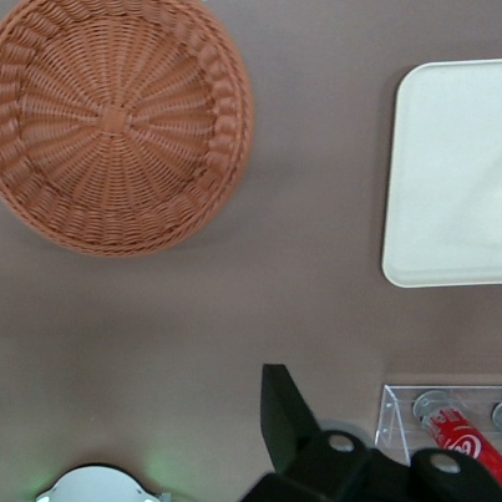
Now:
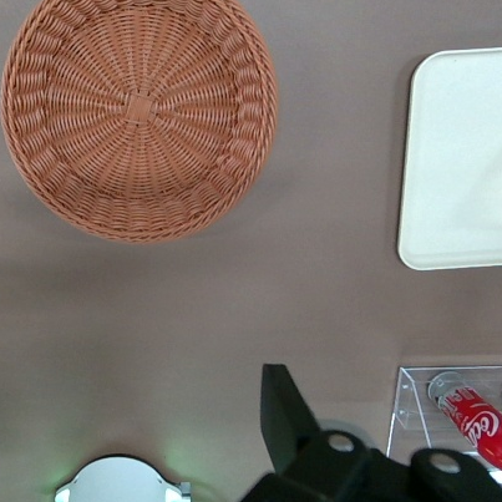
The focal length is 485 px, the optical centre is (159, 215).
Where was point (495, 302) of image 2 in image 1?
[484, 320]
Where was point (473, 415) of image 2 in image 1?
[456, 438]
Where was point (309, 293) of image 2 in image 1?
[290, 308]
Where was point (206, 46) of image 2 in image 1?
[181, 57]
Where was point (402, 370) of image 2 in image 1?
[387, 388]
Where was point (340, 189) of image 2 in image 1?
[322, 204]
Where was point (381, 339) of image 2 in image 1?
[365, 356]
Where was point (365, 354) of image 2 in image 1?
[348, 370]
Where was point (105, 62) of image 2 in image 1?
[79, 73]
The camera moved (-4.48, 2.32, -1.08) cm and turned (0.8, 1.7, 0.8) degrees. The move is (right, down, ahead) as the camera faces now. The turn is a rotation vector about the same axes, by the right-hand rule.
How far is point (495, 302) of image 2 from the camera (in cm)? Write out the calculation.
Match in image 1: (484, 320)
Lens distortion: small
Without the rotation = (484, 320) rotated by (-0.8, -1.7, -0.8) degrees = (466, 321)
Parallax in x = 466 - 495 = -29 px
Pixels from centre = 466 - 159 = 307 px
Depth = (focal length * move right - pixels from centre * move ahead) / parallax = (485 * (-4.48) - 307 * (-1.08)) / (-29) = (-2172.8 - (-331.56)) / (-29) = -1841.24 / (-29) = 63.5 cm
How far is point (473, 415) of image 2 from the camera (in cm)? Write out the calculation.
Match in image 1: (456, 438)
Lens distortion: small
Without the rotation = (456, 438) rotated by (-0.8, -1.7, -0.8) degrees = (441, 438)
Parallax in x = 441 - 473 = -32 px
Pixels from centre = 441 - 159 = 282 px
Depth = (focal length * move right - pixels from centre * move ahead) / parallax = (485 * (-4.48) - 282 * (-1.08)) / (-32) = (-2172.8 - (-304.56)) / (-32) = -1868.24 / (-32) = 58.4 cm
